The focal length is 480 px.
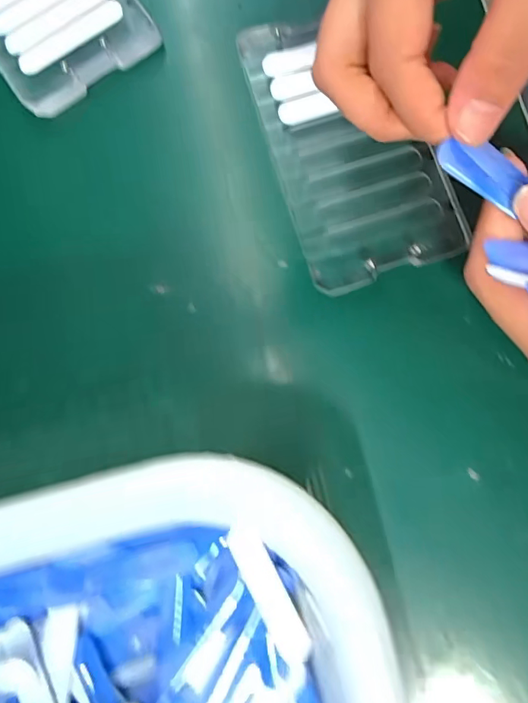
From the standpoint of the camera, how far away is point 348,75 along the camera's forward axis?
135 mm

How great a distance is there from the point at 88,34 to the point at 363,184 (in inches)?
5.57

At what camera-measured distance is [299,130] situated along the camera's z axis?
0.606 ft

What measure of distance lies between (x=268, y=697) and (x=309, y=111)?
21.1cm

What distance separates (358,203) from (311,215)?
0.067 ft

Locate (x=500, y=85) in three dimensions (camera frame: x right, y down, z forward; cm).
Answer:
(6.9, -7.8, 11.4)

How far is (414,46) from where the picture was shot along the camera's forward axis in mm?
115

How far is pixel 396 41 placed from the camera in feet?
0.38

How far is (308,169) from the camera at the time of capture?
7.33 inches

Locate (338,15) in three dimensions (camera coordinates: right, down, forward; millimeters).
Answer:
(24, -112, 129)

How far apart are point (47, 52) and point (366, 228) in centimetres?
16.2

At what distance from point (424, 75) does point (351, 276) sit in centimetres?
8.8

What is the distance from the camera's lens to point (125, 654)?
197mm

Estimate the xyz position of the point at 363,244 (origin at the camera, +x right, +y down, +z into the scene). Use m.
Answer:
(0.042, -0.050, 0.190)

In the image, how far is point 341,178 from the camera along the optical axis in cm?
18.6

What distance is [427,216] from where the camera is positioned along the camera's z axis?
7.31 inches

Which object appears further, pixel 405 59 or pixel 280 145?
pixel 280 145

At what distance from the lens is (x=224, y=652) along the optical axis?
191mm

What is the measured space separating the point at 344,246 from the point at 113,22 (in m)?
0.15
